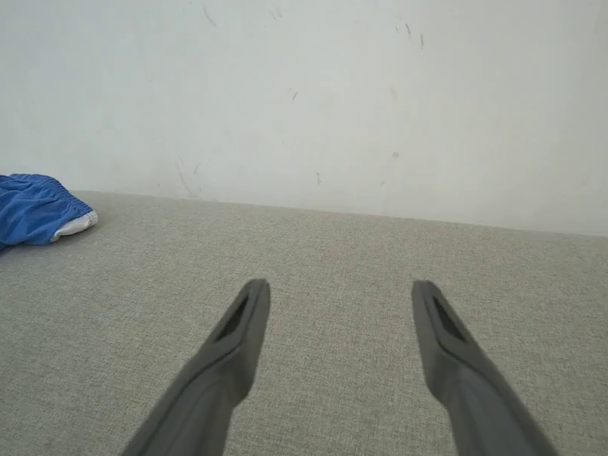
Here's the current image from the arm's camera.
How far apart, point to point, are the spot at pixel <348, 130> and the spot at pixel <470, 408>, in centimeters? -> Straight line: 52.8cm.
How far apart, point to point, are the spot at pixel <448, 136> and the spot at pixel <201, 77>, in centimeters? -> Straight line: 38.1cm.
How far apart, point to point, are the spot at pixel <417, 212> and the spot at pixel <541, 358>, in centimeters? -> Straight line: 36.2cm.
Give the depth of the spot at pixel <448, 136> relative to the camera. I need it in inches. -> It's 20.3in away.
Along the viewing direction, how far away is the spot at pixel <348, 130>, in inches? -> Somewhere near 22.1in.
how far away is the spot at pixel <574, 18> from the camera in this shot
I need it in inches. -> Depth: 15.8in.
